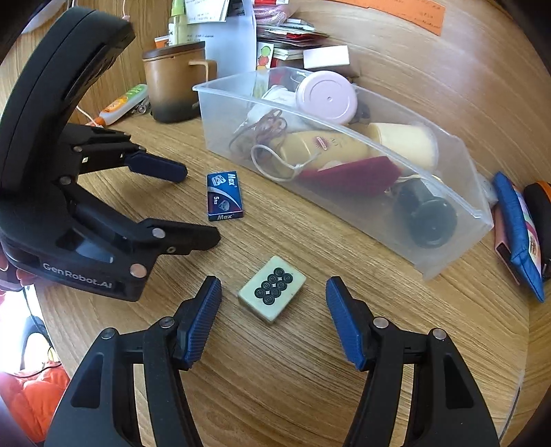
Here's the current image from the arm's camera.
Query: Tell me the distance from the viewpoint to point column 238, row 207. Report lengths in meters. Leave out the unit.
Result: 0.16
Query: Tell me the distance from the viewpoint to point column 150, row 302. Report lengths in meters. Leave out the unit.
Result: 0.11
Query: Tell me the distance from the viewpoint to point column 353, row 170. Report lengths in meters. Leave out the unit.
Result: 0.13
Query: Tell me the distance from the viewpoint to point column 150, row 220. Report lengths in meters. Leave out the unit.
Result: 0.10
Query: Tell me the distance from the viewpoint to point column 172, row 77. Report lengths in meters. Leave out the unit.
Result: 0.19
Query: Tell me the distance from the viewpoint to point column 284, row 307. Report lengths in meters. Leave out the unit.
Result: 0.11
